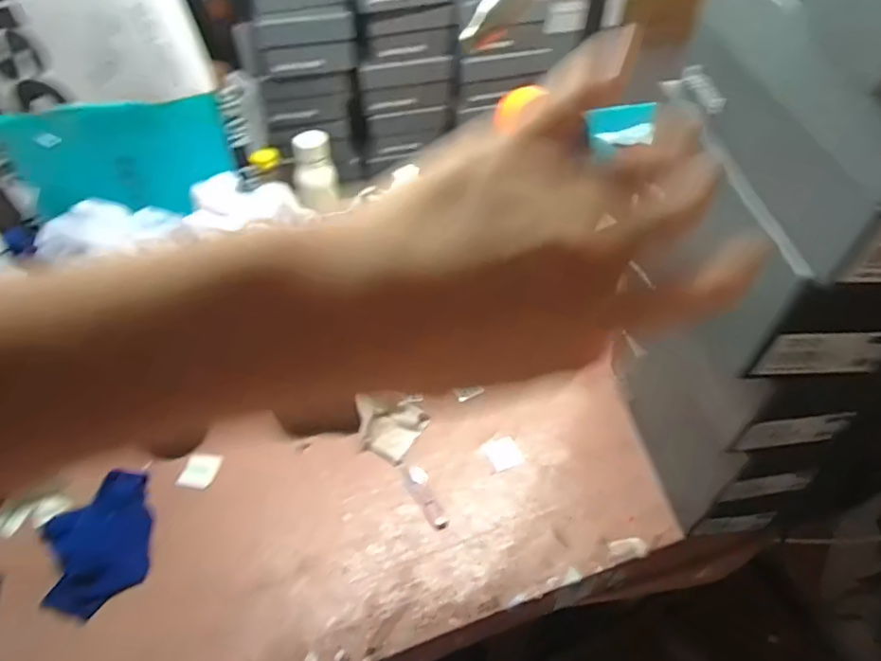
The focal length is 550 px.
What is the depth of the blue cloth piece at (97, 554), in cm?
69.5
